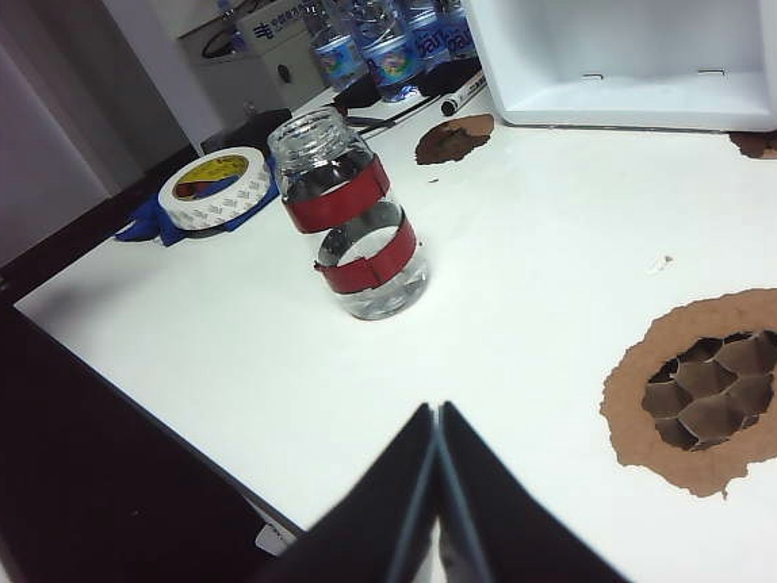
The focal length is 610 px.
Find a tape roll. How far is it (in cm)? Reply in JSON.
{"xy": [195, 200], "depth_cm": 61.8}
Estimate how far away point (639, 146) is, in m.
0.45
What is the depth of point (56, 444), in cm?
186.0
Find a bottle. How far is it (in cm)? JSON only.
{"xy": [385, 41], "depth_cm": 73.2}
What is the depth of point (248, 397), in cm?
39.4
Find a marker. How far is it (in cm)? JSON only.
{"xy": [454, 102], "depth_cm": 65.0}
